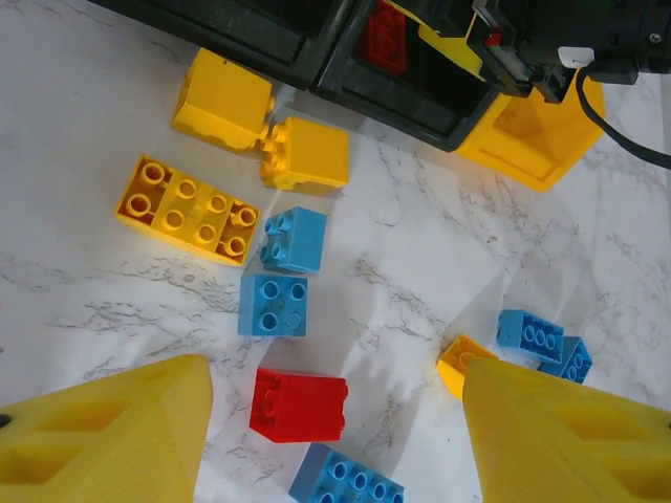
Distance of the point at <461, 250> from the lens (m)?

The camera is 0.331 m from the point at <461, 250>.

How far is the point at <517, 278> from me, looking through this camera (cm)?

36.9 cm or so.

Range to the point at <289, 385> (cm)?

Maybe 20.1 cm.

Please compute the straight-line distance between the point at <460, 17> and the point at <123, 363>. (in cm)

Just about 22.8 cm.

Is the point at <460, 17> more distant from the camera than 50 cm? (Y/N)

N

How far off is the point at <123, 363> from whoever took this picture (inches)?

Maybe 7.5 in.

